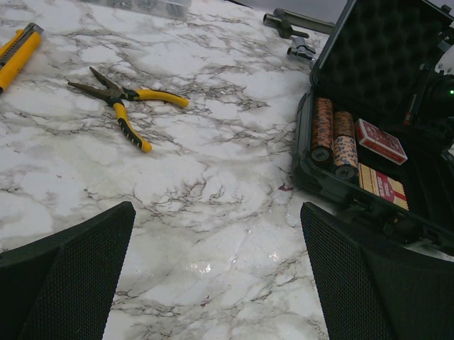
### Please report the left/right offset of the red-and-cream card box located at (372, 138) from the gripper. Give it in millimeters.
right 257

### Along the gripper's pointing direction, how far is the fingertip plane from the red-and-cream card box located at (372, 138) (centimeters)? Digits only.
27.5

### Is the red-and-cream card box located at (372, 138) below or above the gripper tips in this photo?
above

